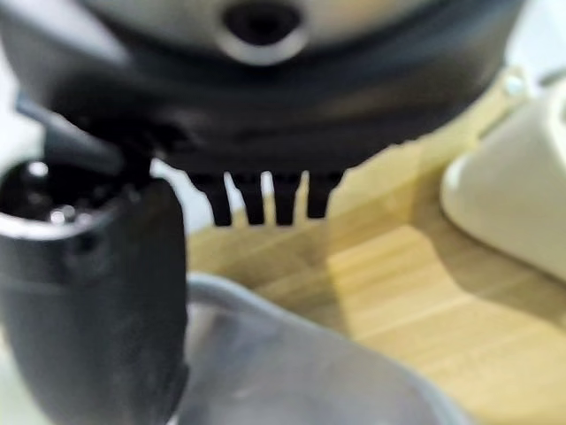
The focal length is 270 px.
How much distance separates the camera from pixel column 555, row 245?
10.8 cm
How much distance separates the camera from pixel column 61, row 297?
6.1 cm
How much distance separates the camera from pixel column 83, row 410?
7.7 cm
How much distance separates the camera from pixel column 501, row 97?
18.6 cm
